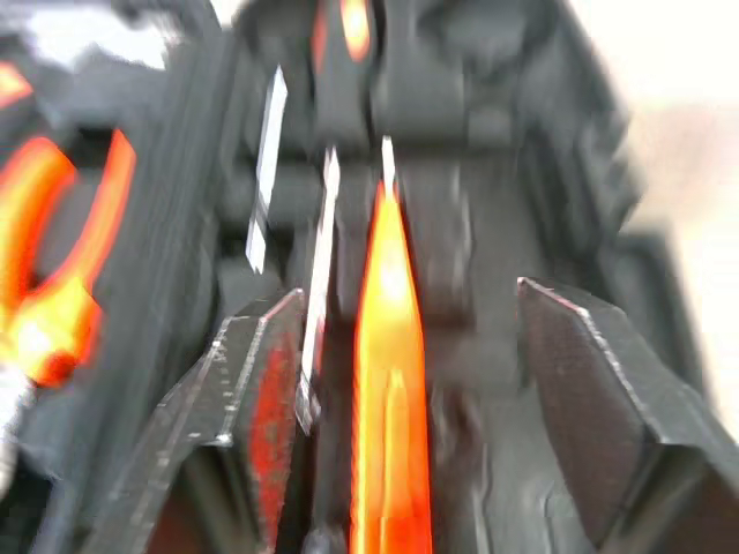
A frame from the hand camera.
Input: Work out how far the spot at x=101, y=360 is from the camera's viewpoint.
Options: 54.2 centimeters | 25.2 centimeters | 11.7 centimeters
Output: 11.7 centimeters
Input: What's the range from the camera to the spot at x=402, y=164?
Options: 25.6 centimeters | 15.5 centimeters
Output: 15.5 centimeters
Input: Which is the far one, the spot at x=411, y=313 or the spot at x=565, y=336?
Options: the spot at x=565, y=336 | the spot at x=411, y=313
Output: the spot at x=411, y=313
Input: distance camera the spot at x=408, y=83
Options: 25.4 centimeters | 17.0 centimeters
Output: 17.0 centimeters
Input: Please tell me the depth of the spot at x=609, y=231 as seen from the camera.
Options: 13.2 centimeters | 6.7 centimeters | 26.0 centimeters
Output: 13.2 centimeters
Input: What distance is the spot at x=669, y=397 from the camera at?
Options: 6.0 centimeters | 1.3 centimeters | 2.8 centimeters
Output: 6.0 centimeters
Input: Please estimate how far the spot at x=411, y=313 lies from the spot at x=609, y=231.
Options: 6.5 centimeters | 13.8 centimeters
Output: 6.5 centimeters
